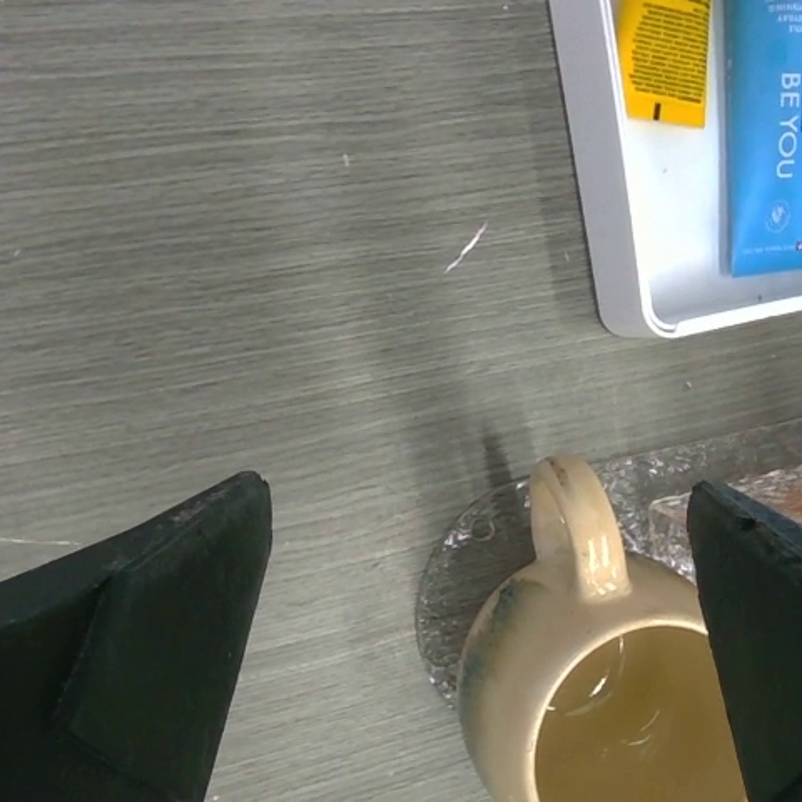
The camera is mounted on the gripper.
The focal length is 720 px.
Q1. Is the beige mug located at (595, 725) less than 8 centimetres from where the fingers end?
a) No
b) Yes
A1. a) No

